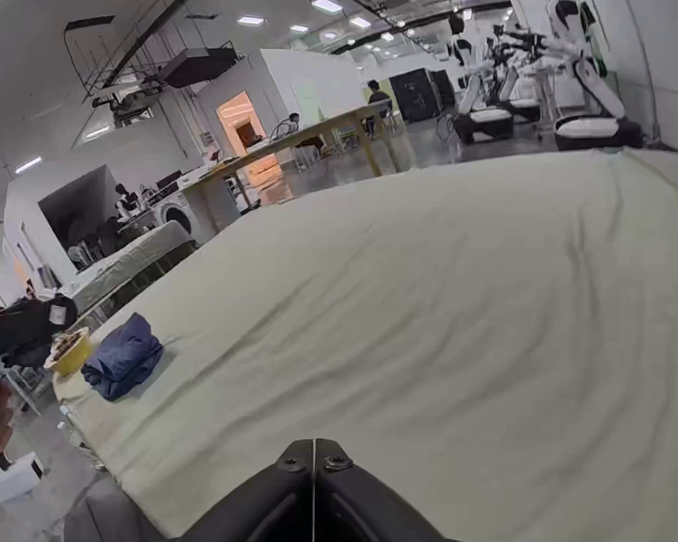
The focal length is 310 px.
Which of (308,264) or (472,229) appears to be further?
(308,264)

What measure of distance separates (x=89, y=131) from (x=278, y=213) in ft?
24.53

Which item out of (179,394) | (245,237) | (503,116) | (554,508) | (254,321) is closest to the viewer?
(554,508)

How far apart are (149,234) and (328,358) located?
80.04 inches

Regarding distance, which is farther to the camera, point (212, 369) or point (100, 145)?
point (100, 145)

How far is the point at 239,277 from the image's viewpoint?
71.5 centimetres

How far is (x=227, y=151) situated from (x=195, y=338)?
8319mm

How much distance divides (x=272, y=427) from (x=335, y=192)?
39.76 inches

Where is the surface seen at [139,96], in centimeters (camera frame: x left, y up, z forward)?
(473.0, 450.5, 588.3)

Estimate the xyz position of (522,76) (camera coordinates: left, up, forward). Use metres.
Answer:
(-2.595, 2.814, 3.380)

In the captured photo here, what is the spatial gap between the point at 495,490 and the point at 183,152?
880.5cm

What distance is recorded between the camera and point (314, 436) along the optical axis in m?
0.26

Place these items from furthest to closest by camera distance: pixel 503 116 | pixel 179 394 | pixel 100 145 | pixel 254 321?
pixel 100 145, pixel 503 116, pixel 254 321, pixel 179 394

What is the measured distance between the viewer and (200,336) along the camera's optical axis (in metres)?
0.52

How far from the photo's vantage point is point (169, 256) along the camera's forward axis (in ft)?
6.53

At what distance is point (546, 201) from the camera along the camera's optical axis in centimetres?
52.2

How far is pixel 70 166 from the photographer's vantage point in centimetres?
491.8

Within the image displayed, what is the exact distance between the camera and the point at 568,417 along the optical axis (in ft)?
0.61

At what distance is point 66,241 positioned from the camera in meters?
5.25

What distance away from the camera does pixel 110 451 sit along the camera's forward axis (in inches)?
12.05

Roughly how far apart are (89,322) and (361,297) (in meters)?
1.77

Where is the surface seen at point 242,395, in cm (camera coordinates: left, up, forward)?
(11.6, -14.9, 34.0)

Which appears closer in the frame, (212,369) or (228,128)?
(212,369)
